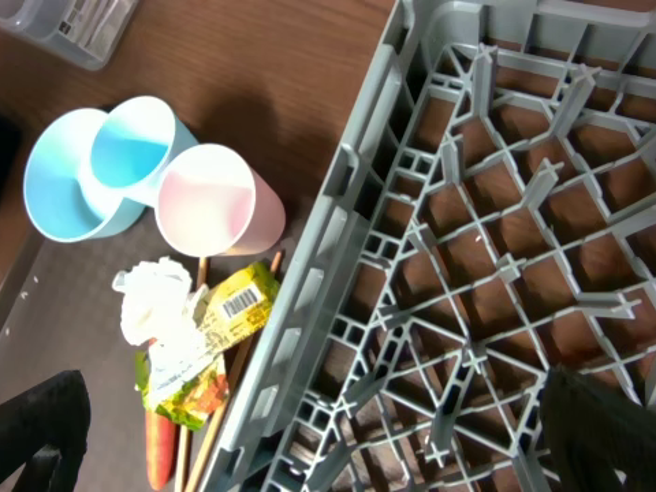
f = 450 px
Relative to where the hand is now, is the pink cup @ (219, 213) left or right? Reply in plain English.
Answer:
The side of the gripper that the pink cup @ (219, 213) is on is the left.
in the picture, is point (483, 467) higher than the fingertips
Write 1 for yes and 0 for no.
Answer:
0.
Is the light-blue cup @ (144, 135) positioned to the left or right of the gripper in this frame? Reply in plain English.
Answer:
Relative to my fingers, the light-blue cup @ (144, 135) is on my left.
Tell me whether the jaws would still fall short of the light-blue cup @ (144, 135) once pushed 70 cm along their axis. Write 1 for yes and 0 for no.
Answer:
0
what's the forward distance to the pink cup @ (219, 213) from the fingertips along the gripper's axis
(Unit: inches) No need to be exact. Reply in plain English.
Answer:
Along the gripper's pointing direction, the pink cup @ (219, 213) lies ahead of the fingertips by 10 in.
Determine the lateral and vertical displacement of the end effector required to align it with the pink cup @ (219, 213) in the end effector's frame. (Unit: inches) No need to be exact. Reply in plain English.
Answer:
In the tool frame, pointing the fingers straight at the pink cup @ (219, 213) calls for a shift of 3 in to the left and 2 in down.
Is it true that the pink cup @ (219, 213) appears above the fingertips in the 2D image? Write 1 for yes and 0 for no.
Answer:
1.
